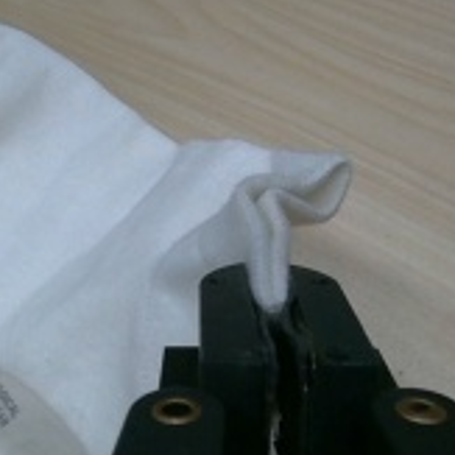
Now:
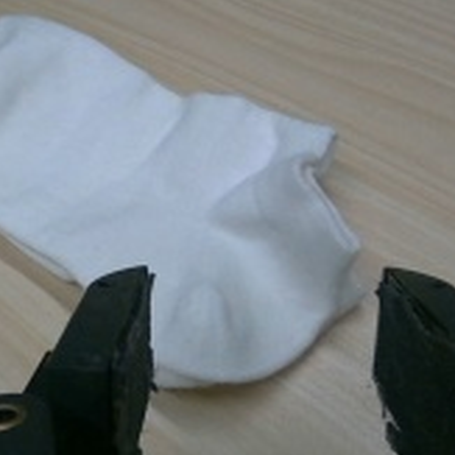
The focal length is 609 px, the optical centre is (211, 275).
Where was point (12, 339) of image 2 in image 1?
hidden
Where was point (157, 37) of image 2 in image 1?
[266, 94]
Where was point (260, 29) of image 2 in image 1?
[376, 82]
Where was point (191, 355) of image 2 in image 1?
out of view
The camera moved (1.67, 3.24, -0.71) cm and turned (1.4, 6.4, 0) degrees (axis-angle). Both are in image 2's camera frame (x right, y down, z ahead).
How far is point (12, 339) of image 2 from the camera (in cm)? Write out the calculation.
In image 1: hidden, so can't triangulate
Depth by eye ≈ 17.5 cm
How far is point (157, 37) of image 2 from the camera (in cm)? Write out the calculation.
In image 1: (266, 94)
Lens distortion: small
Corrected for the turn = (266, 94) rotated by (-1.4, -6.4, 0) degrees = (198, 111)
Parallax in y = 111 − 37 = 74 px
Pixels from centre = 111 − 275 = -164 px
Depth = (focal length × move down − pixels from centre × move ahead) ÷ parallax = (609 × 3.24 − (-164) × (-0.71)) ÷ 74 = (1973.16 − 116.44) ÷ 74 = 1856.72 ÷ 74 = 25.1 cm
